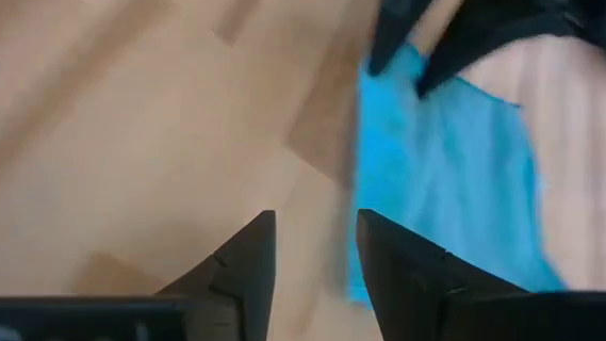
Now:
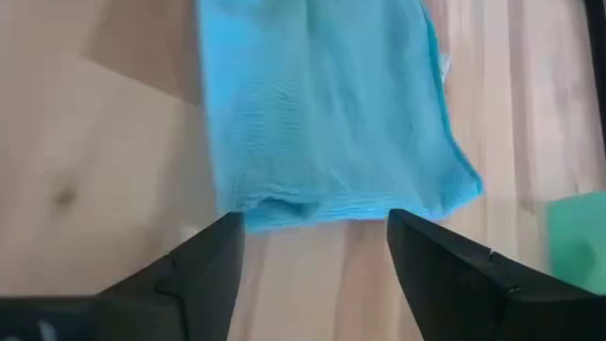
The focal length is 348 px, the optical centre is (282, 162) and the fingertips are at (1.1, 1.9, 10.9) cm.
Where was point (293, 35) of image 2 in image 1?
[429, 150]
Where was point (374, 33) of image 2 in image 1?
[483, 152]
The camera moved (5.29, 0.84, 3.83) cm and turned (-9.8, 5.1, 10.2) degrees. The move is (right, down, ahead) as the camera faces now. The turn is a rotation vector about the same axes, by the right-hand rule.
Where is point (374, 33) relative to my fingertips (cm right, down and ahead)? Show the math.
In image 1: (483, 152)
Lens distortion: small
Without the rotation = (483, 152) rotated by (9.8, -5.1, -10.2) degrees = (439, 61)
Shift in x = 439 − 374 = 65 px
Pixels from centre = 439 − 282 = 157 px
Depth = (focal length × move right − pixels from centre × move ahead) / shift = (348 × 5.29 − 157 × 3.83) / 65 = (1840.92 − 601.31) / 65 = 1239.61 / 65 = 19.1 cm
Right of the camera = (x − centre x) × depth / focal length = (374 − 282) × 19.1 / 348 = 5.0 cm
Down from the camera = (y − centre y) × depth / focal length = (33 − 162) × 19.1 / 348 = -7.1 cm
Offset = (right, down, depth) − fingertips = (5.0, -7.1, 19.1) − (1.1, 1.9, 10.9) = (3.9, -9.0, 8.2) cm
Between the fingers? no
